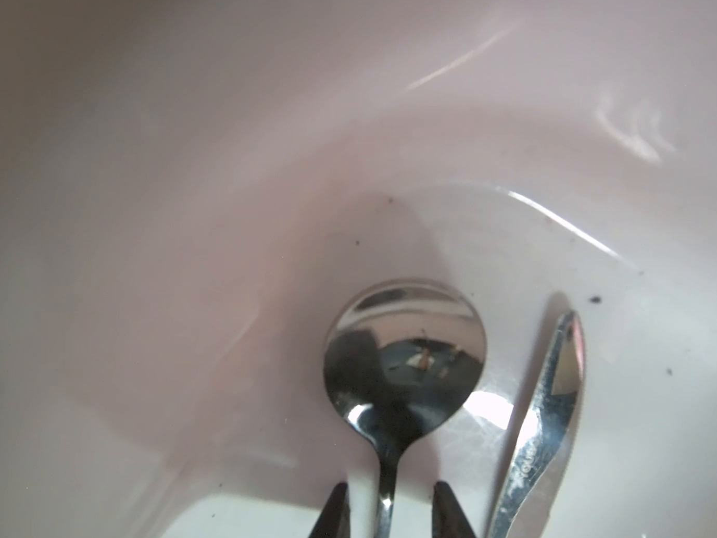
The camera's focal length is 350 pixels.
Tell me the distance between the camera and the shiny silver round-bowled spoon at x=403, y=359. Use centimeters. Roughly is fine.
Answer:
Depth: 8cm.
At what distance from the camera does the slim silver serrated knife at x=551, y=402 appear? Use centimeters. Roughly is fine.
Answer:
8cm or so.
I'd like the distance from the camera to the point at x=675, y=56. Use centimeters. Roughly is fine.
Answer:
Approximately 6cm.
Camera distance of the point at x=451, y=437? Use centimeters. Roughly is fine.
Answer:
Approximately 8cm.
